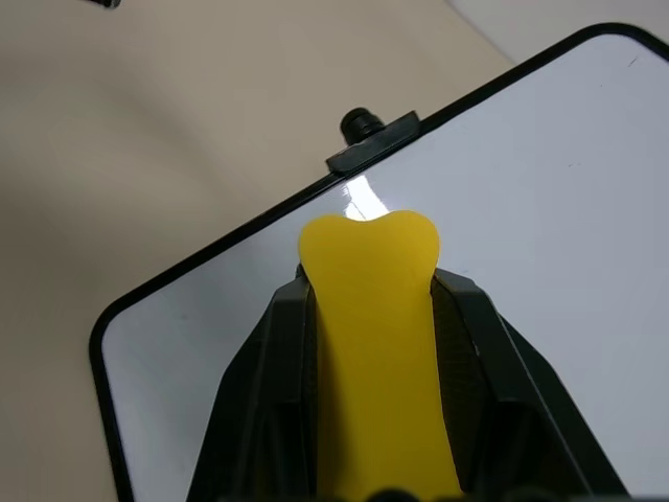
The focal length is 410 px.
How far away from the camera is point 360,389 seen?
86 millimetres

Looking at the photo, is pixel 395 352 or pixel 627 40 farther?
pixel 627 40

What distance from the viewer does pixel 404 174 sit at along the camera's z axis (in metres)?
0.134

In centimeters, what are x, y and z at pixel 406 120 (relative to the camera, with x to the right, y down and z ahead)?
(2.5, -4.2, 13.3)

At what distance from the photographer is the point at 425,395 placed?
8.4 cm

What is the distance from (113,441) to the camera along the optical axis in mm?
120

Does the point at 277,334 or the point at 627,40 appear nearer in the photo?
the point at 277,334

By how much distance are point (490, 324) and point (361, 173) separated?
0.075 metres

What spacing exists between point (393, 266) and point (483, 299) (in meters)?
0.022

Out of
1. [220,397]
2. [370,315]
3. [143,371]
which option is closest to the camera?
[220,397]

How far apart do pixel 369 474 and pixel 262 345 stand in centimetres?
3.5

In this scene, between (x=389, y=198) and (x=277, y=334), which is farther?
(x=389, y=198)

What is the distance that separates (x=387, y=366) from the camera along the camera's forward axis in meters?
0.087

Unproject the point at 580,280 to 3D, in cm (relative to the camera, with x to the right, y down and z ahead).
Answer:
(6.8, 0.8, 11.1)

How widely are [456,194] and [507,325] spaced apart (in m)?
0.062

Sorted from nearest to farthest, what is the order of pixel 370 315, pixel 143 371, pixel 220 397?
pixel 220 397 → pixel 370 315 → pixel 143 371

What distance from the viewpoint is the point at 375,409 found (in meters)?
0.084

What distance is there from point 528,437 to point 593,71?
0.125 meters

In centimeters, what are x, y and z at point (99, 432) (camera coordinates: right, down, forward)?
(-7.2, 5.7, 12.8)

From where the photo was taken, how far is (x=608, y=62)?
0.433ft

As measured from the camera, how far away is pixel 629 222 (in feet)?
0.373

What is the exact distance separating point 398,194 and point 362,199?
1.2 cm

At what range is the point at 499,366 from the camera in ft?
0.212
